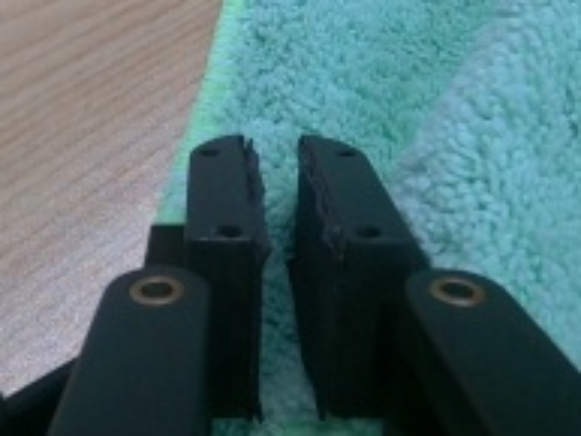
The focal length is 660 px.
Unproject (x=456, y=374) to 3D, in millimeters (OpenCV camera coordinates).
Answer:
(15, 15, 64)

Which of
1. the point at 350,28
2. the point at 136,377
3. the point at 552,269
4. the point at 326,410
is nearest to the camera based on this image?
the point at 136,377

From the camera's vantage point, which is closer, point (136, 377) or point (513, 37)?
point (136, 377)

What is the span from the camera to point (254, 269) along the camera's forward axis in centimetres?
7.8

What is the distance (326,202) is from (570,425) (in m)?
0.04

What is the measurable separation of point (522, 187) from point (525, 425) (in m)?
0.06

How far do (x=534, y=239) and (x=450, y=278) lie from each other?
34 mm

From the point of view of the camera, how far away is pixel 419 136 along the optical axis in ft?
0.37

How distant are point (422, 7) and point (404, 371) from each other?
0.266 ft

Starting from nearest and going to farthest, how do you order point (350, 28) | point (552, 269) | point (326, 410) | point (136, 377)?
point (136, 377), point (326, 410), point (552, 269), point (350, 28)

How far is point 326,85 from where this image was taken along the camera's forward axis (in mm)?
117

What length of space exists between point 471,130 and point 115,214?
0.06 meters

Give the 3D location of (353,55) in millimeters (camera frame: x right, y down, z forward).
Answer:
(11, -30, 122)

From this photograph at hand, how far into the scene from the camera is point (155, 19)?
0.427 ft

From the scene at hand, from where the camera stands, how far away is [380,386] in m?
0.08

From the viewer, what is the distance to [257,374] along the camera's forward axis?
0.08m

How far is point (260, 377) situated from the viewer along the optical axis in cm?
9.1

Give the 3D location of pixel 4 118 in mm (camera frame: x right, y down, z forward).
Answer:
(-53, -18, 116)

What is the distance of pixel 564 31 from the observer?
12.7 centimetres

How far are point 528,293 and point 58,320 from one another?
0.240ft

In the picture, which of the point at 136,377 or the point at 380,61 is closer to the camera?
the point at 136,377

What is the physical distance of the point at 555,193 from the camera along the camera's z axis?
0.359 feet

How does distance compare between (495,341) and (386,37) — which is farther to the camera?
(386,37)
